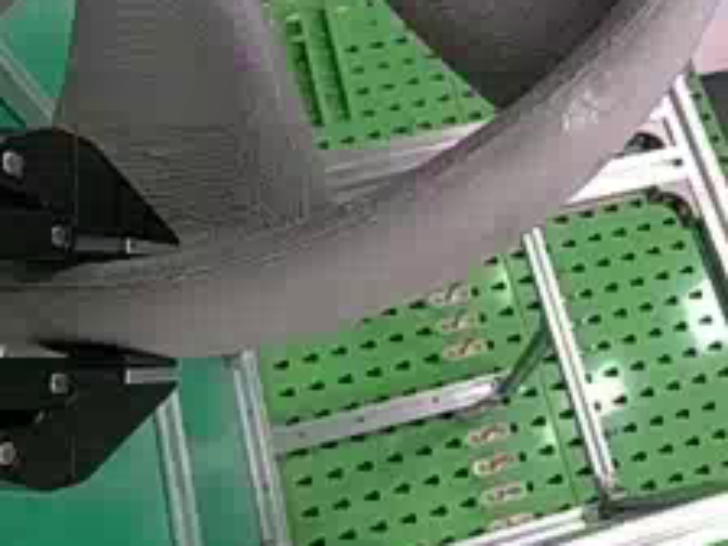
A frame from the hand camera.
If you stretched a string from point (89, 528) straight to point (365, 128), how long would it be (centimeters)? 96.8
Camera distance of point (378, 69) (centimeters)? 140.6
Can you see whether point (368, 440) or point (365, 128) is farther from the camera? point (365, 128)
Let me know the depth of point (281, 541). [centimeters] 107.9
If you stretched a string from point (336, 11) straight to point (625, 173), how long would it be (centimeters)? 119.1
